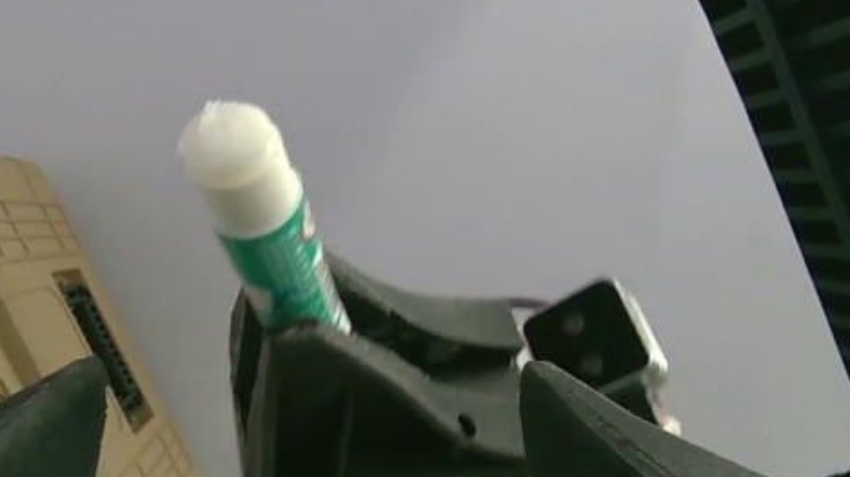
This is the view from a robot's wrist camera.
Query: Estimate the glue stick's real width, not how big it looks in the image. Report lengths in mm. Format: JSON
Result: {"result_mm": 19}
